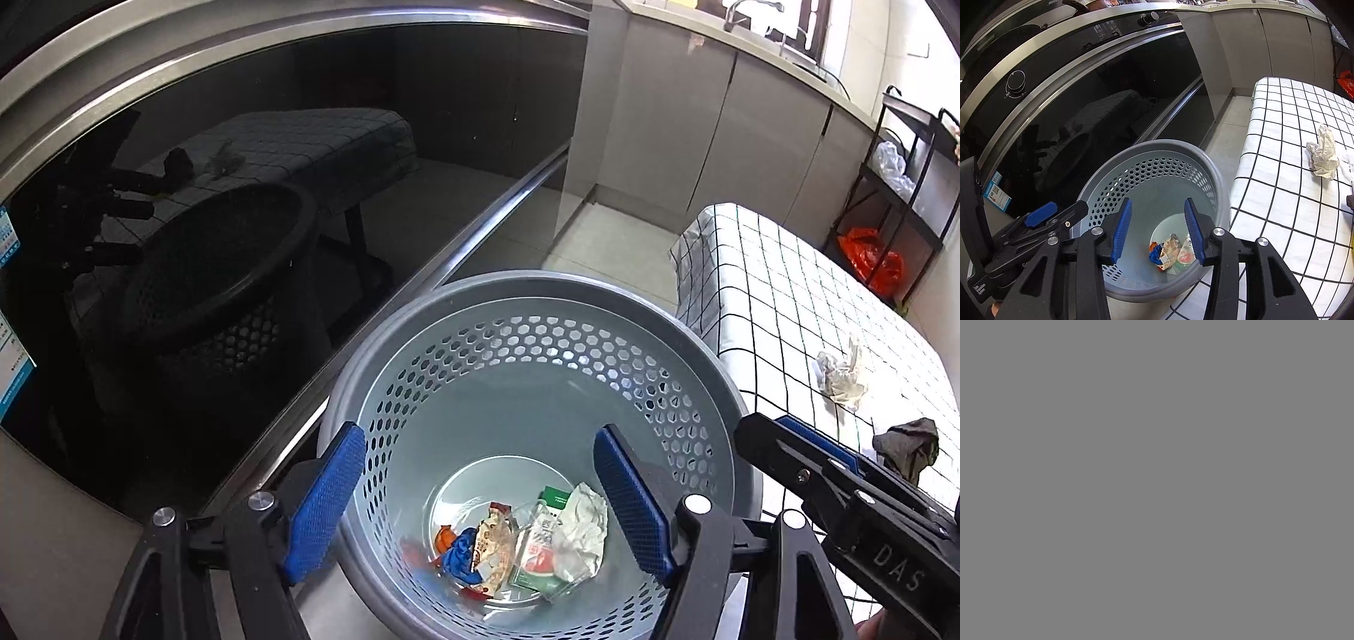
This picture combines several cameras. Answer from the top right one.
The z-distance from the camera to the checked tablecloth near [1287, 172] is 15.3 cm.
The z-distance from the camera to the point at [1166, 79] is 46.8 cm.
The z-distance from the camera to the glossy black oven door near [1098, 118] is 34.1 cm.
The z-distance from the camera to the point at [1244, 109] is 90.7 cm.
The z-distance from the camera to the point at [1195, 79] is 60.2 cm.
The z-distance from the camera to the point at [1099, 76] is 30.4 cm.
